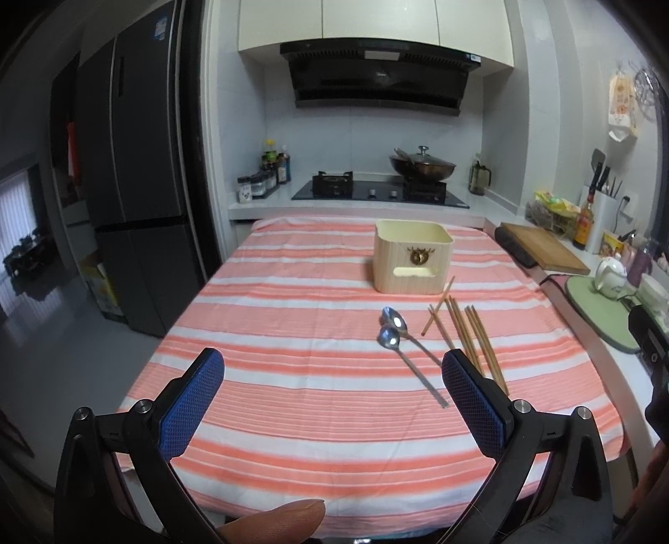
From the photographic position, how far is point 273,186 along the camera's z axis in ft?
3.928

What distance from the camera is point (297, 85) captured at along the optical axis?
40.12 inches

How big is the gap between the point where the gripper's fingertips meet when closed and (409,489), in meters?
0.235

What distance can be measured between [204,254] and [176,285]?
11.21 inches

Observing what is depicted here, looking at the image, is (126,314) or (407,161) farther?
(126,314)

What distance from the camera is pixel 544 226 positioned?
775mm

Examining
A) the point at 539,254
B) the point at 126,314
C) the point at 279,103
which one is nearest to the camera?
the point at 539,254

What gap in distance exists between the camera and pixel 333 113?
1224 mm

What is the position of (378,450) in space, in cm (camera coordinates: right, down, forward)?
(5.6, 21.0, 25.9)

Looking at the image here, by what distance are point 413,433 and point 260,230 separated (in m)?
0.789

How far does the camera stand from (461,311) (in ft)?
1.582

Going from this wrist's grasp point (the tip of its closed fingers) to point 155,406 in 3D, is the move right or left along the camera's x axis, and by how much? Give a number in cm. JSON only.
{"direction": "left", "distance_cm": 5.7}

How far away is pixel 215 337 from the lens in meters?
0.432

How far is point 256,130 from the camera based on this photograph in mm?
1141

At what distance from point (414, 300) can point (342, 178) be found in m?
0.837

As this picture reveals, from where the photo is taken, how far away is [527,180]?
2.729ft

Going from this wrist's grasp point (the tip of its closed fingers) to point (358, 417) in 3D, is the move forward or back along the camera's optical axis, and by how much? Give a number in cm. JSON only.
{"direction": "forward", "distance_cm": 17.4}

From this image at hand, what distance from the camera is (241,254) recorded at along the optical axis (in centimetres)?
72.4

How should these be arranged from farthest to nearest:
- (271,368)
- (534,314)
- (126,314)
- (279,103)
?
(126,314), (279,103), (534,314), (271,368)

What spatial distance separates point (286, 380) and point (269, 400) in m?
0.043

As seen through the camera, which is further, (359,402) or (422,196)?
(422,196)

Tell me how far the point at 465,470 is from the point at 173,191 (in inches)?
47.08

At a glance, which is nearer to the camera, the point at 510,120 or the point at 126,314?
the point at 510,120

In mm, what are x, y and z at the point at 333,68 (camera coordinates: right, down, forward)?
(7, -989, 935)

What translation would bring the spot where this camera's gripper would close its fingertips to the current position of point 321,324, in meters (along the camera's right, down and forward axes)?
(-0.020, 0.052, 0.338)

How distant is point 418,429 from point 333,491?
0.439ft

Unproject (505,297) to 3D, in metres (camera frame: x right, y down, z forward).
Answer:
(0.409, 0.048, 0.511)
